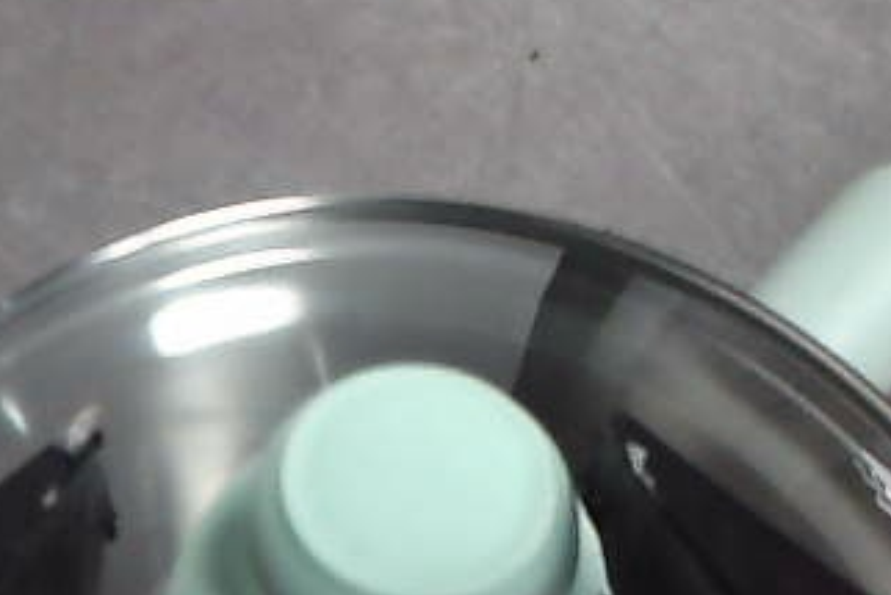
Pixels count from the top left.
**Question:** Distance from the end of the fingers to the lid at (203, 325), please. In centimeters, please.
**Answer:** Roughly 7.7 cm

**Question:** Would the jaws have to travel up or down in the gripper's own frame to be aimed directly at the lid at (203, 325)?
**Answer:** Down

